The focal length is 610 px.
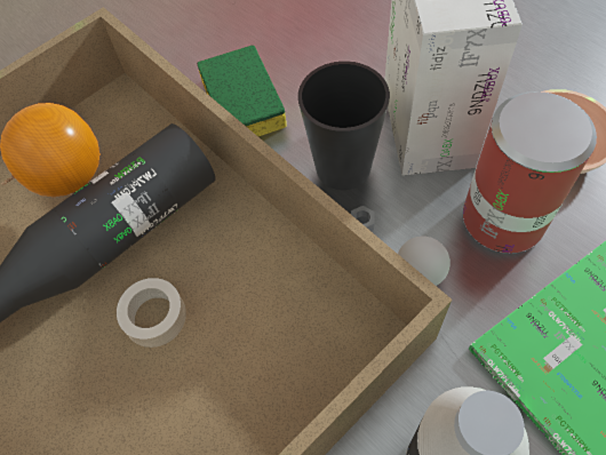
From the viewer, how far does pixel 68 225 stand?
1.472 ft

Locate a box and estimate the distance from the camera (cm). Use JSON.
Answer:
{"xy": [446, 48], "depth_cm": 40.0}

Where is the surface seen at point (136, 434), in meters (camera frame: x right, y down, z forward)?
(-0.116, 0.145, 0.432)

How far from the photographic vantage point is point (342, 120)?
51.8 cm

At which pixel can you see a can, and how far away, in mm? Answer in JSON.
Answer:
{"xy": [526, 169], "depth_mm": 389}

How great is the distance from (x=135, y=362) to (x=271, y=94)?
257mm

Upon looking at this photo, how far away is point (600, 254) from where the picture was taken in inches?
18.54

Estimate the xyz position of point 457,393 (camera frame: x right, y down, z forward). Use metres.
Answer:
(0.083, 0.089, 0.331)

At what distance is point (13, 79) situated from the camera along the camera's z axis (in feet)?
1.699

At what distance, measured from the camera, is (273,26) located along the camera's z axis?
0.627 meters

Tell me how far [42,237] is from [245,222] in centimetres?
15.7

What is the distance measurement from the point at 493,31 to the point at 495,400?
0.231 metres

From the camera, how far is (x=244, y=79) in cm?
55.8

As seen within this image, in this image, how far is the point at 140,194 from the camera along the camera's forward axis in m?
0.466

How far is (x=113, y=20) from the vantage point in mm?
536

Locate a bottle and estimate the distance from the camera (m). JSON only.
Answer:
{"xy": [467, 450], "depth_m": 0.296}
